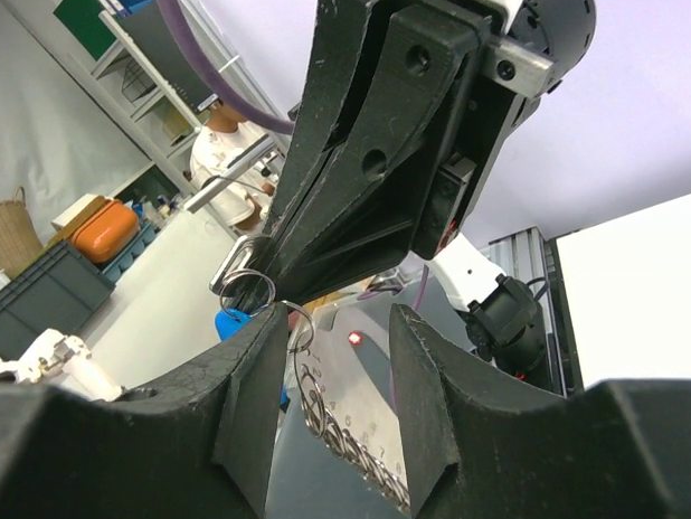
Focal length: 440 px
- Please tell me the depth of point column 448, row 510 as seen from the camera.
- It's 0.075 m away.
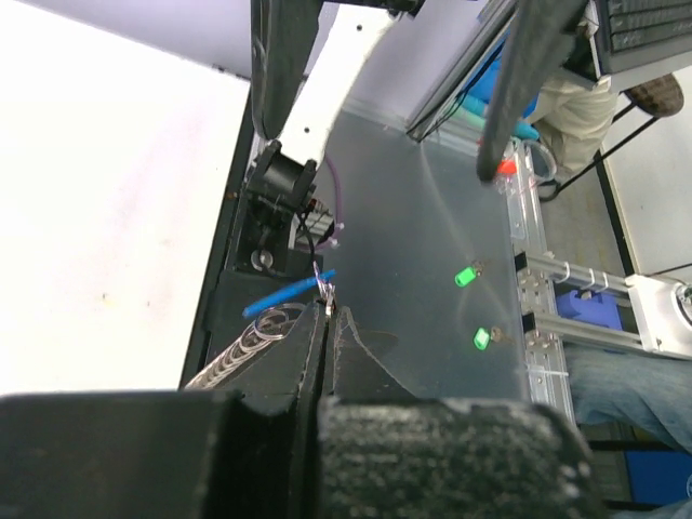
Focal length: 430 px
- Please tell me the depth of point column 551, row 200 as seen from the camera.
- It's 2.206 m away.
